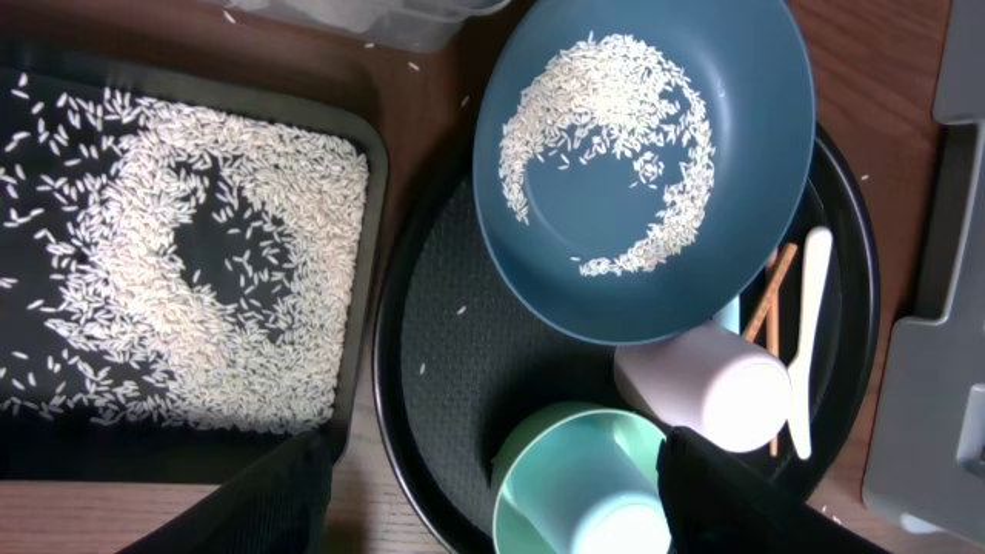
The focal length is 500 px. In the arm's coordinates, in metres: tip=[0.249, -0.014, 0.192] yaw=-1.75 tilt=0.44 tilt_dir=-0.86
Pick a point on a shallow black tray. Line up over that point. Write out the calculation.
Shallow black tray: pixel (504, 367)
Going straight down, the gripper lands at: (397, 298)
Offset right in the picture ≈ 0.063 m
Offset up in the picture ≈ -0.045 m
Picture right, in the arm's axes = (cos(yaw), sin(yaw)) = (cos(-1.75), sin(-1.75)) = (-0.178, -0.984)
Picture up, in the arm's axes = (-sin(yaw), cos(yaw)) = (0.984, -0.178)
Move = offset right · picture right + offset up · picture up = 0.063 · (-0.178, -0.984) + (-0.045) · (0.984, -0.178) = (-0.055, -0.054) m
Target = tip + move = (0.249, -0.014) + (-0.055, -0.054) = (0.194, -0.068) m
Distance to move = √((-0.055)² + (-0.054)²) = 0.077 m
Lined up already (within 0.02 m)? 0.077 ≥ 0.02, so no
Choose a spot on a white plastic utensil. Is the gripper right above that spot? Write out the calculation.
White plastic utensil: pixel (819, 237)
Going straight down, the gripper lands at: (397, 298)
Offset right in the picture ≈ 0.291 m
Offset up in the picture ≈ 0.033 m
Picture right, in the arm's axes = (cos(yaw), sin(yaw)) = (cos(-1.75), sin(-1.75)) = (-0.178, -0.984)
Picture up, in the arm's axes = (-sin(yaw), cos(yaw)) = (0.984, -0.178)
Move = offset right · picture right + offset up · picture up = 0.291 · (-0.178, -0.984) + 0.033 · (0.984, -0.178) = (-0.019, -0.292) m
Target = tip + move = (0.249, -0.014) + (-0.019, -0.292) = (0.230, -0.306) m
Distance to move = √((-0.019)² + (-0.292)²) = 0.293 m
Lined up (within 0.02 m)? 0.293 ≥ 0.02, so no
